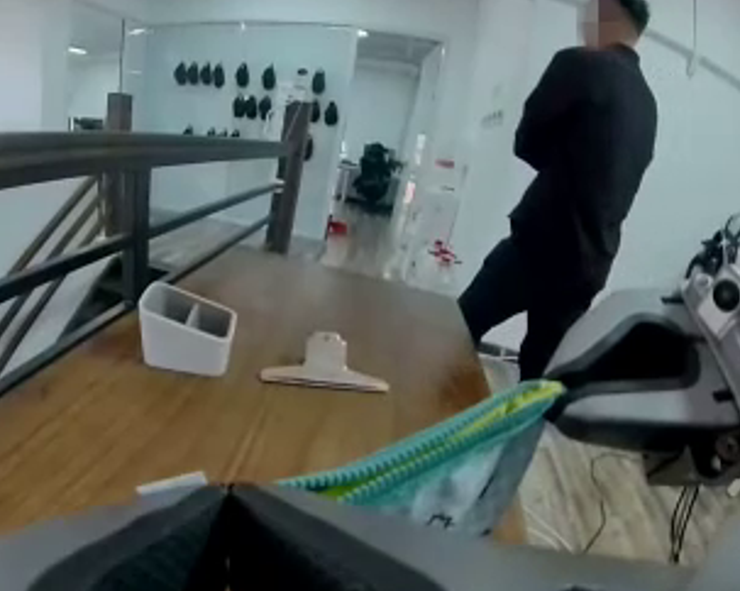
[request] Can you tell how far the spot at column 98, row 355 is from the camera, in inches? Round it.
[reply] ~16in
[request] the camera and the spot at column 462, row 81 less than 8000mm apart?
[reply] yes
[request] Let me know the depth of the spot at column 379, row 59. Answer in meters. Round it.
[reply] ~6.04m
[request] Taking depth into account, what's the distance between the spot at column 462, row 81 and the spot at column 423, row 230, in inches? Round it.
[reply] ~64in
